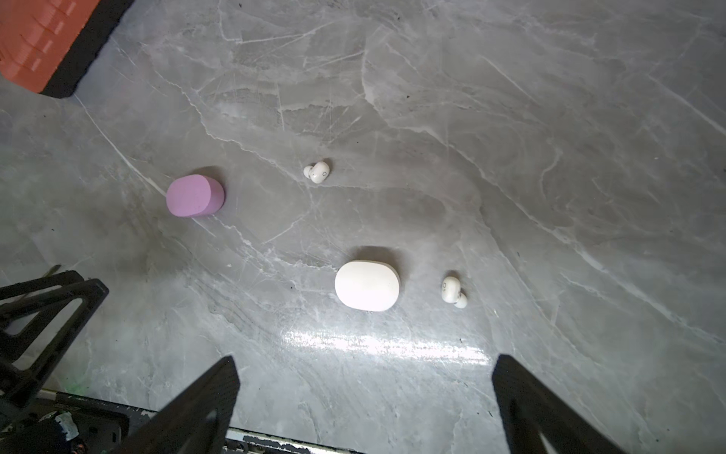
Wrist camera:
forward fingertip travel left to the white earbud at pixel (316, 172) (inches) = 7.4
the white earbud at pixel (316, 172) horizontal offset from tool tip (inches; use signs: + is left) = +1.7
